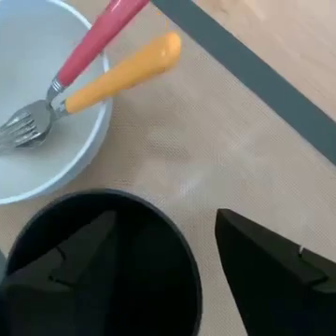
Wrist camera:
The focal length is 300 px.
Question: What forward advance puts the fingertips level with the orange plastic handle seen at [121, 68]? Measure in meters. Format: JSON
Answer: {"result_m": 0.073}

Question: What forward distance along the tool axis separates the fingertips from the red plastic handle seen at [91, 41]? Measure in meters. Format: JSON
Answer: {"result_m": 0.105}

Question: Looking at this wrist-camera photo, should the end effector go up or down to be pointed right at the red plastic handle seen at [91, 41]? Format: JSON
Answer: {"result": "up"}

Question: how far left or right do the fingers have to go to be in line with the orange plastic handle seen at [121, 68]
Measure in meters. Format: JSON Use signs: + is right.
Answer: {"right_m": -0.019}

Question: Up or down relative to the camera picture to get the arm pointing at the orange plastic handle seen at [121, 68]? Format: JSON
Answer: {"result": "up"}

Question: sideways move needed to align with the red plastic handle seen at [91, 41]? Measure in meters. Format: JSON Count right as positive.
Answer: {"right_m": -0.039}

